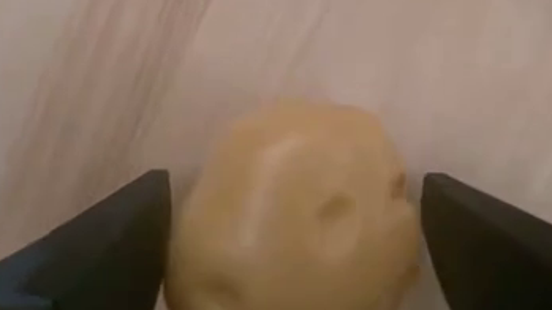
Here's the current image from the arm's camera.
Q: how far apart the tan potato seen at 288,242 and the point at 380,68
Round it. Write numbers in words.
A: Five centimetres.
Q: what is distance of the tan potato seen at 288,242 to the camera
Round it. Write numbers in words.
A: Nine centimetres.
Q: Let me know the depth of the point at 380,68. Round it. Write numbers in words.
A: Twelve centimetres.
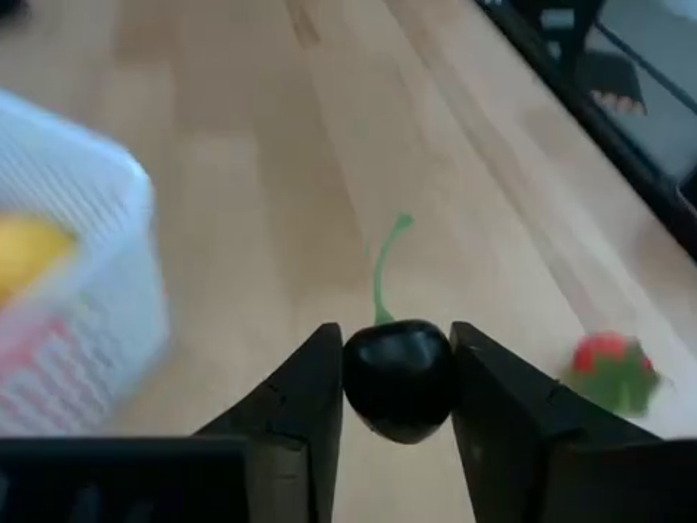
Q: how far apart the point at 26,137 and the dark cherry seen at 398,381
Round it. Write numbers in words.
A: Sixteen centimetres.
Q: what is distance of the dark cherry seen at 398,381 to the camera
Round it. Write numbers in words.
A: Eight centimetres.
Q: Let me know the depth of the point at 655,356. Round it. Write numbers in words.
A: Twenty-two centimetres.
